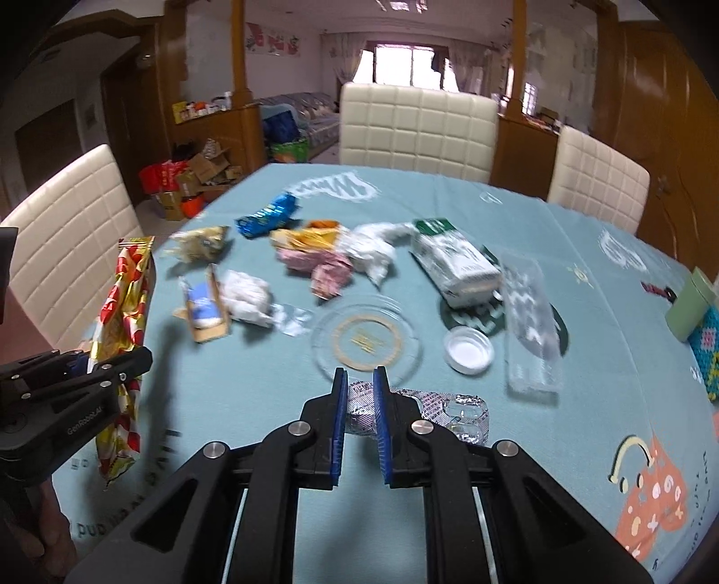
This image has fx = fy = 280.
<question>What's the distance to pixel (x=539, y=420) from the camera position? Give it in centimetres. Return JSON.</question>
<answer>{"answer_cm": 16.7}</answer>
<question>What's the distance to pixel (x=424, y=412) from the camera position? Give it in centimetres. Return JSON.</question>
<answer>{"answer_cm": 11.5}</answer>
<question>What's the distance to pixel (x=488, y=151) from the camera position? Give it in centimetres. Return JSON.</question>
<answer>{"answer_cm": 54.8}</answer>
